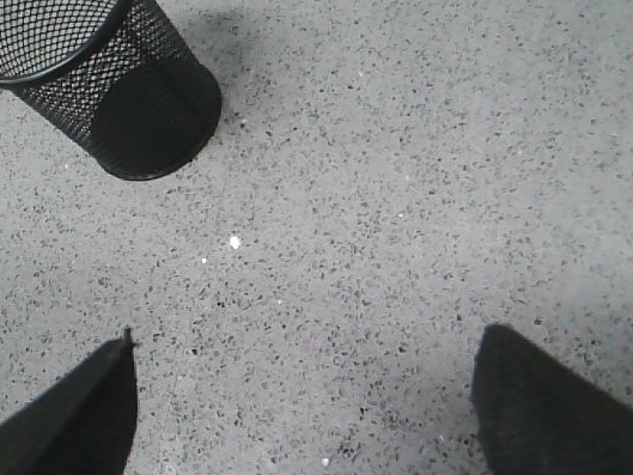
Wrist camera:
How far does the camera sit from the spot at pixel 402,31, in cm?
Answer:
31 cm.
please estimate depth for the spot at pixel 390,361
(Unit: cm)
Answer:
25 cm.
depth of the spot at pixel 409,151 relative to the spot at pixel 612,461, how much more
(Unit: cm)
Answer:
21 cm.
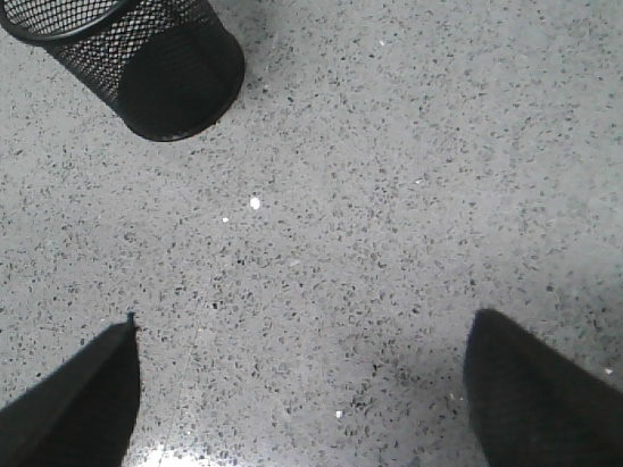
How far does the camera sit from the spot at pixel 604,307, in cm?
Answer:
23 cm.
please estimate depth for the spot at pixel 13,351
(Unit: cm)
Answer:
29 cm.
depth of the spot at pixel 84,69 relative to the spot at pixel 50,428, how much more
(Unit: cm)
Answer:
18 cm.
